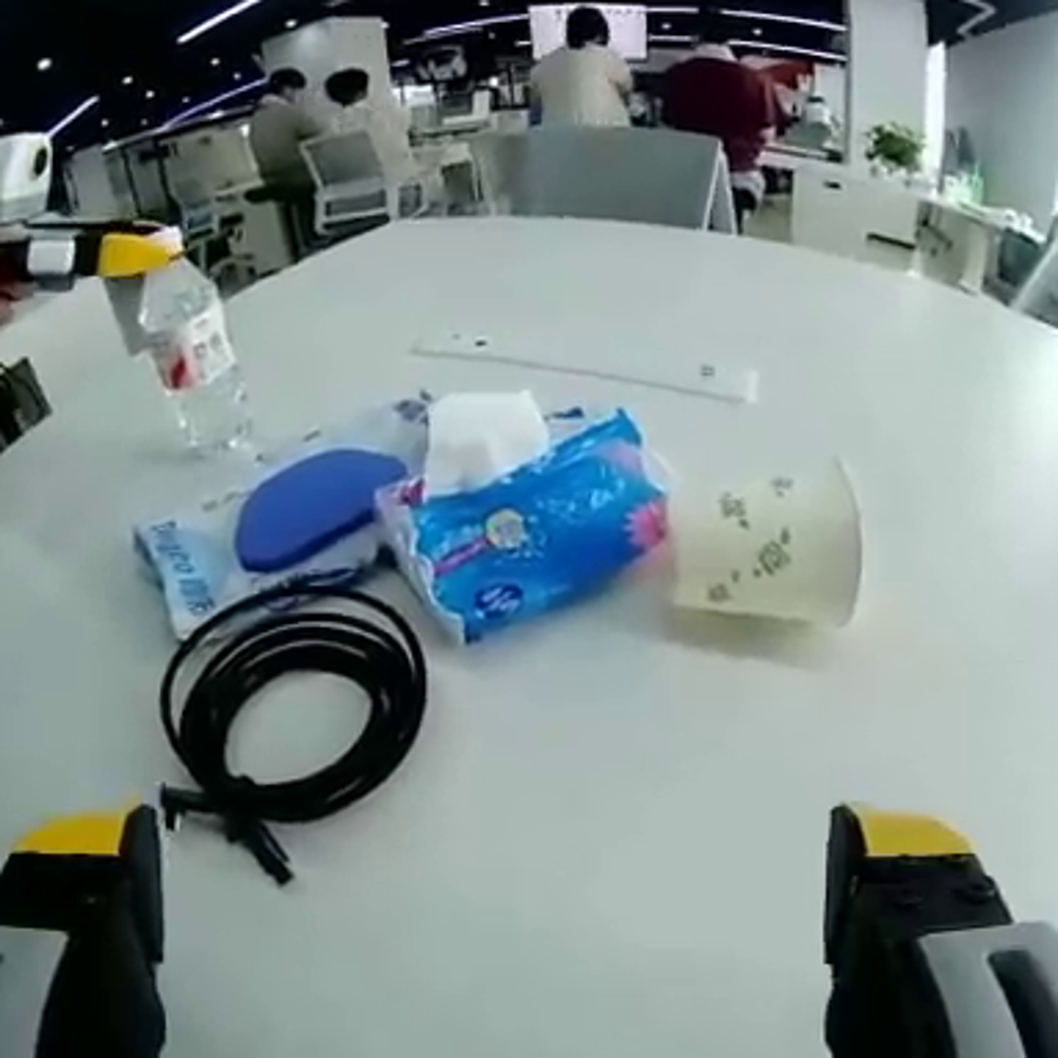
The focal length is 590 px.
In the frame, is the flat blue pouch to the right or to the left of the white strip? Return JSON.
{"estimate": "left"}
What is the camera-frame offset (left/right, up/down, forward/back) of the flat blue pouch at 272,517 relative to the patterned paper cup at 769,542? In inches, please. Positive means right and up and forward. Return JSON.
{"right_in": -9.5, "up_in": 0.7, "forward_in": 4.5}
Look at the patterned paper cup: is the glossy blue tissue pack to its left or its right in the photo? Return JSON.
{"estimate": "left"}
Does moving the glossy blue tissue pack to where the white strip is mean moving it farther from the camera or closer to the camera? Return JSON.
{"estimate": "farther"}
